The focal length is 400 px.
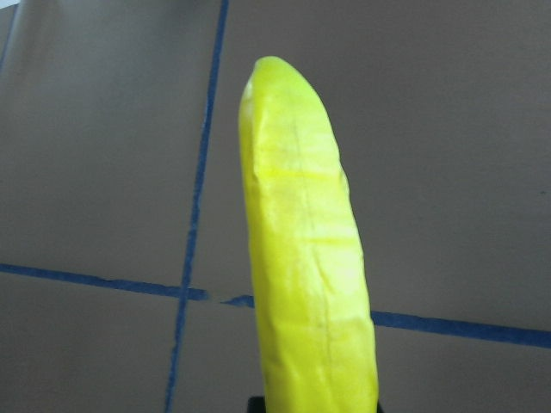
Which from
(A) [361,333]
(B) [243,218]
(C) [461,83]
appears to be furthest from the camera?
(B) [243,218]

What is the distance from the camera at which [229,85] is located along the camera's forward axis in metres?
0.399

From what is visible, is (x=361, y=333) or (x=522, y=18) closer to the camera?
(x=361, y=333)

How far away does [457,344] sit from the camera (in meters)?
0.264

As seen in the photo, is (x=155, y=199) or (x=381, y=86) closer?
(x=381, y=86)

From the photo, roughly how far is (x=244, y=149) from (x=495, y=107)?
0.239 m

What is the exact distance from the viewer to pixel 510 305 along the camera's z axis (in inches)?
10.11

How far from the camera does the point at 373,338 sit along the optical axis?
114 millimetres

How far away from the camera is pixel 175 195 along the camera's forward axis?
39.5 centimetres

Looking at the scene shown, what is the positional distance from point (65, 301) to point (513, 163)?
1.433 feet

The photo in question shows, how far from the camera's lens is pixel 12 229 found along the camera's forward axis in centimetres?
49.1

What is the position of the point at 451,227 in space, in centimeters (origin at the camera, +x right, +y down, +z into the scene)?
(12.4, 1.6, 28.3)

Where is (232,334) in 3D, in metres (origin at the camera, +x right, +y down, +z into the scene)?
(-0.037, 0.109, 0.334)

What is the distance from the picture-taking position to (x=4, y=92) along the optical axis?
0.574 metres

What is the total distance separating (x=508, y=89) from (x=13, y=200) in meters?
0.553

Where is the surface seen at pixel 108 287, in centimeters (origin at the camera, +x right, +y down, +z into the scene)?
(-17.0, 8.4, 40.3)

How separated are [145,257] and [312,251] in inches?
12.31

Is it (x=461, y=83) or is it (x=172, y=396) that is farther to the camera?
(x=172, y=396)

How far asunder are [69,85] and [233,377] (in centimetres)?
41.9

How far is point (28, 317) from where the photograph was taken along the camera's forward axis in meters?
0.443

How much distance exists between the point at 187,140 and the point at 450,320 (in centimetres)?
28.8

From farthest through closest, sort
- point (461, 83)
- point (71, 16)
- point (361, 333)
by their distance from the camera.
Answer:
point (71, 16) > point (461, 83) > point (361, 333)

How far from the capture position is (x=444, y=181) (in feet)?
0.959
